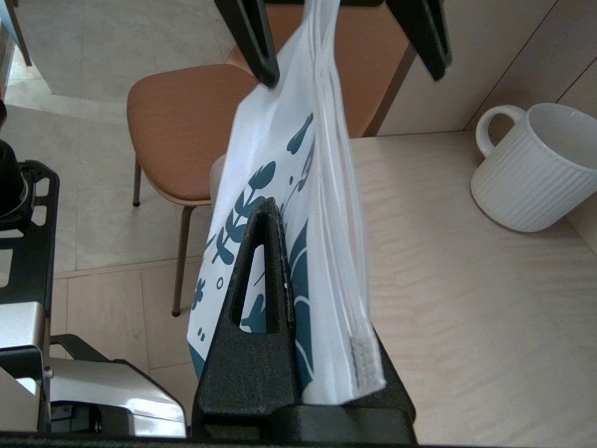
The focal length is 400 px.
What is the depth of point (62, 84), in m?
1.652
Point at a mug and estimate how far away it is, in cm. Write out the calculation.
Pixel: (543, 165)
Edge pixels: (498, 106), (575, 207)
Span in the image = √((575 - 498)² + (207 - 106)²) = 127 px
Actual span ≈ 11.9 cm
Depth = focal length · actual span / span in the image = 400 · 11.9 / 127 = 37.5 cm
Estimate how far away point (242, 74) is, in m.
0.995
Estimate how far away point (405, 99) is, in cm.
42.8
